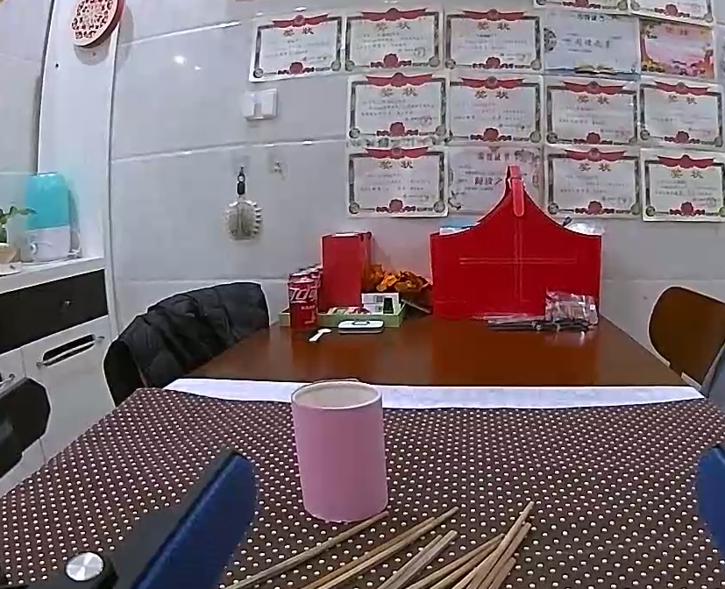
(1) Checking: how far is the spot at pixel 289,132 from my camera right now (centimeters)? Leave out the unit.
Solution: 152.4
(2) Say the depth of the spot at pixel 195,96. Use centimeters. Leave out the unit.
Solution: 156.6
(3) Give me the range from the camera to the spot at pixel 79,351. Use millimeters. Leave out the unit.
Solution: 1540
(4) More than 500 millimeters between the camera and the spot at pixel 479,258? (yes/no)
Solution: yes
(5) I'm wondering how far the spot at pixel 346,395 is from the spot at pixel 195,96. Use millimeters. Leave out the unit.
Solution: 1373
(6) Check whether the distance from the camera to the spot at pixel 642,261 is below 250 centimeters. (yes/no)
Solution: yes
